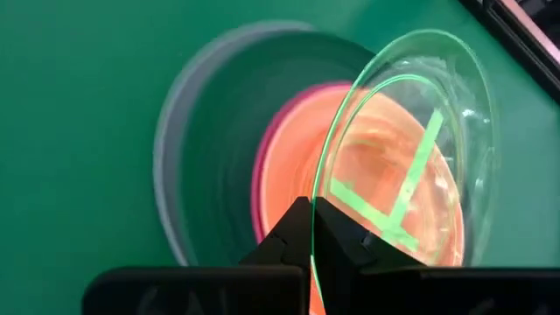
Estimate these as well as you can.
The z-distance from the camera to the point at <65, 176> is 16.6 cm.
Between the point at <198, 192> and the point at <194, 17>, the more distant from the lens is the point at <194, 17>.
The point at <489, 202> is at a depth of 32.7 cm.
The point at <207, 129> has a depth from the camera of 19.4 cm.
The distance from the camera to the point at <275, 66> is 23.4 cm.
